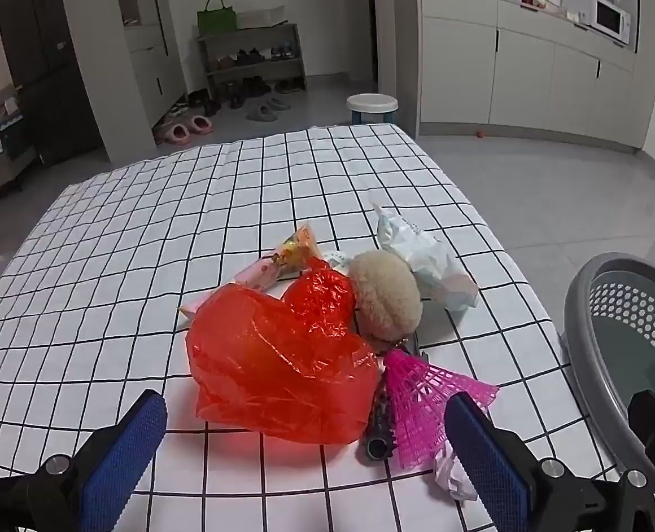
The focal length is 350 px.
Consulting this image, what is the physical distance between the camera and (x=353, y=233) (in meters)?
0.361

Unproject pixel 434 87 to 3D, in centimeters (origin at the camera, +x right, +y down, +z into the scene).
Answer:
(53.6, -89.4, 150.3)

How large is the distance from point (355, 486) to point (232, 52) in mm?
3080

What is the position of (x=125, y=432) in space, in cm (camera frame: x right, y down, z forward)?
(-5.3, 4.4, 7.3)

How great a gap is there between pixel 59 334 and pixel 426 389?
0.349m

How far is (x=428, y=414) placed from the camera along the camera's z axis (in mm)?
180

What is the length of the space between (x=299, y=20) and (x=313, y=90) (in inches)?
26.45

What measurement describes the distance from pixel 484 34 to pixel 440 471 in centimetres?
184.1

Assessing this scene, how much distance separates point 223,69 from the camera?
93.28 inches

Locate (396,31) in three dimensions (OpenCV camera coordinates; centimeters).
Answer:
(38.8, -128.0, 154.8)

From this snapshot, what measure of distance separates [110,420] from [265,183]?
1.147 ft

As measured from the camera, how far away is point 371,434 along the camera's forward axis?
191 mm

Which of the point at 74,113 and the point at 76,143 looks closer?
the point at 74,113

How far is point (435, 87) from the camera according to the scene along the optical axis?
1.503m

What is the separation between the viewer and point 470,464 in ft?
0.266

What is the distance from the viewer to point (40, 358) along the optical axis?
0.253 m

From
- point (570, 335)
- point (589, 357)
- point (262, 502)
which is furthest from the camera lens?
point (570, 335)

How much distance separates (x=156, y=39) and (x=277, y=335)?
8.751ft

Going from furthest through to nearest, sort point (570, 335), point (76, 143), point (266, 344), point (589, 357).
point (76, 143)
point (570, 335)
point (589, 357)
point (266, 344)

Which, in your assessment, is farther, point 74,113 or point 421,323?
point 74,113

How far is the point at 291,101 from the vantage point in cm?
236.5

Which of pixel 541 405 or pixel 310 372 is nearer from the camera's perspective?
pixel 310 372

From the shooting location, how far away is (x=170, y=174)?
519mm
